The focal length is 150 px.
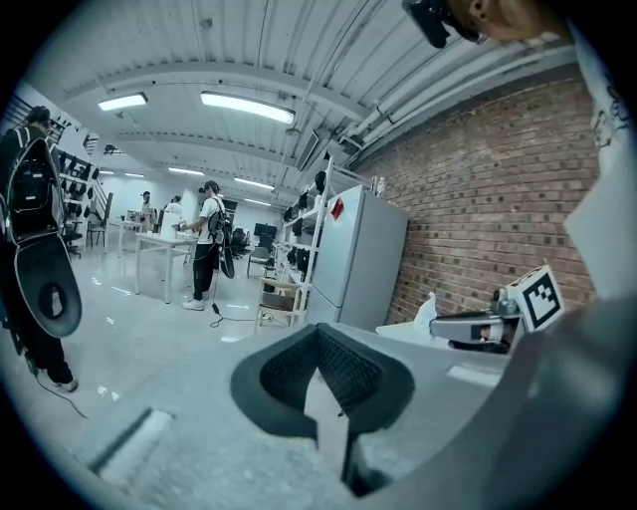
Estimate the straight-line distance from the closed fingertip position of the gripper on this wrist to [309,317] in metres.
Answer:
1.373

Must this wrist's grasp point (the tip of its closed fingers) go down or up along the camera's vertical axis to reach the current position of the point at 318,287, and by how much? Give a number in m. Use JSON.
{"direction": "down", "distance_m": 0.252}

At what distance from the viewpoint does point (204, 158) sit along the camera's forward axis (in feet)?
9.766

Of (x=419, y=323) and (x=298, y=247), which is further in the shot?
(x=298, y=247)

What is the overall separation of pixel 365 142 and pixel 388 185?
2.321 ft

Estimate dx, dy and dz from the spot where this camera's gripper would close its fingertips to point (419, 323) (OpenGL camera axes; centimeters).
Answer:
(15.6, -6.0, -9.0)

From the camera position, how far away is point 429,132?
990 millimetres

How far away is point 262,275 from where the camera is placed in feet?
11.895

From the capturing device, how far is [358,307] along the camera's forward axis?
1.046 metres

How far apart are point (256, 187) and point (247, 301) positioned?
10.511 feet

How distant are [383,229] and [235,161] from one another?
397.7 centimetres

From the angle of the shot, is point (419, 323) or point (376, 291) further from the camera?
point (376, 291)

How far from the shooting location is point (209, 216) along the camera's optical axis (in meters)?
1.689

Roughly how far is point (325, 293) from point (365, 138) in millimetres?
1844

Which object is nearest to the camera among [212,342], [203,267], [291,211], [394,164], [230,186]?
[212,342]

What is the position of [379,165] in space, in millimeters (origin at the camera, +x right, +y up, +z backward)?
(788, 1090, -1661)

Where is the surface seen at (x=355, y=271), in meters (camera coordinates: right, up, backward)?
(0.263, -0.130, -0.997)

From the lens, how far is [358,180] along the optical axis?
1.559 meters

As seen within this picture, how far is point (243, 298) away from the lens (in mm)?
2202

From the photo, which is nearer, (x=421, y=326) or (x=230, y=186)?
(x=421, y=326)

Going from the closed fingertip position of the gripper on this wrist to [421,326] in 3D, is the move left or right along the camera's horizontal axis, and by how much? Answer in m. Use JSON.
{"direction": "right", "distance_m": 0.157}

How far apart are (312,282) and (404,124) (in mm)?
2038

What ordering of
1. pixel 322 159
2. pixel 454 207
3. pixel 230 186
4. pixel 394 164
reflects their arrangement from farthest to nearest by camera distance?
pixel 230 186
pixel 322 159
pixel 394 164
pixel 454 207

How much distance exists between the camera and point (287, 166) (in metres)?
3.320

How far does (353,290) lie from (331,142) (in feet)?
6.610

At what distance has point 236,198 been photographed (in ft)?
12.529

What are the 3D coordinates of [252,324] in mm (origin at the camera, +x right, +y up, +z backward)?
(-761, -848, -1594)
